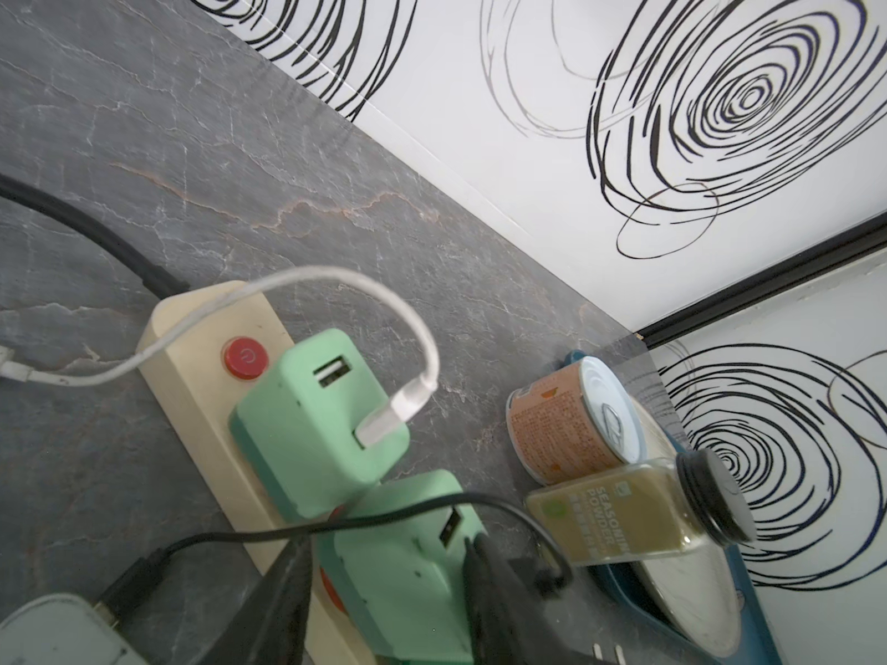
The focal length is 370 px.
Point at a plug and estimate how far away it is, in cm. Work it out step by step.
Position in the image: (298, 417)
Edges: (276, 362), (359, 494)
Size in pixels = √((359 − 276)² + (494 − 362)²) = 156 px
Actual size ≈ 3.9 cm
Distance = focal length × actual size ÷ size in pixels = 370 × 3.9 ÷ 156 = 9.2 cm
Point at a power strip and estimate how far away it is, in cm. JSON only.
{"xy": [198, 391], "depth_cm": 12.6}
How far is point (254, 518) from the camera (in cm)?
12.7
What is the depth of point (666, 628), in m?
0.264
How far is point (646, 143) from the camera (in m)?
0.411
